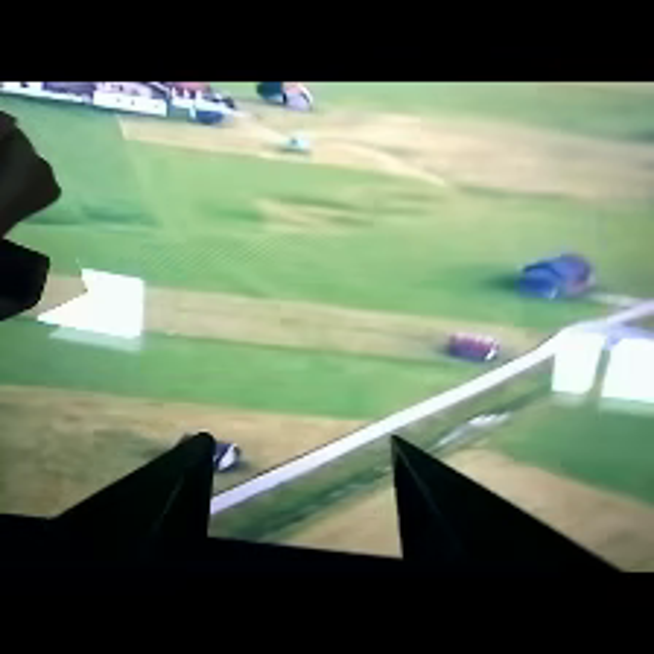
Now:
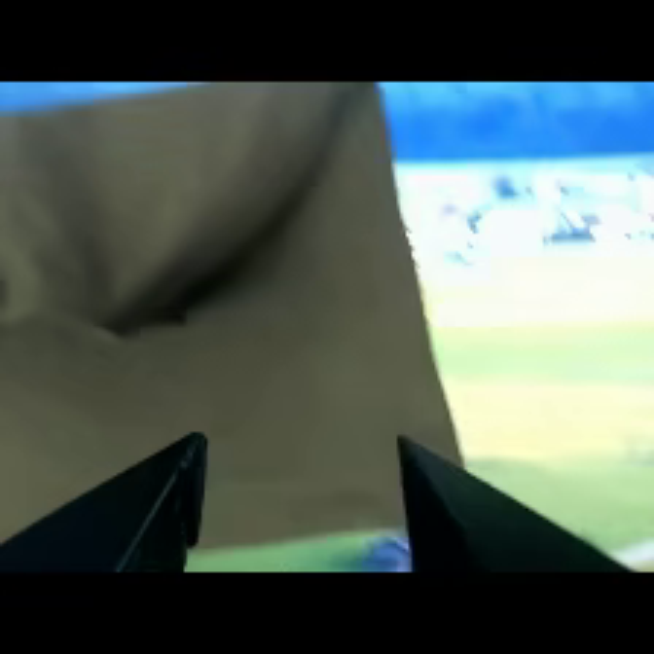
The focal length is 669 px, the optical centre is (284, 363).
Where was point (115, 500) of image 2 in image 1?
on the gripper
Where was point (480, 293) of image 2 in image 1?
out of view
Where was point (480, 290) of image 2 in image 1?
out of view
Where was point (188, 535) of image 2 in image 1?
on the gripper
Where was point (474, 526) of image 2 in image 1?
on the gripper
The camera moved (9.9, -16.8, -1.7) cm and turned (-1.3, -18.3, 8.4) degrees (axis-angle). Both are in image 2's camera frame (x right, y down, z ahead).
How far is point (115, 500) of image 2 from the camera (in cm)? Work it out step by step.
In image 1: it moves with the camera, so can't triangulate
Depth ≈ 12.3 cm
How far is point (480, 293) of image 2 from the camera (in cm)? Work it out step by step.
In image 1: out of view, so can't triangulate
Depth ≈ 30.3 cm
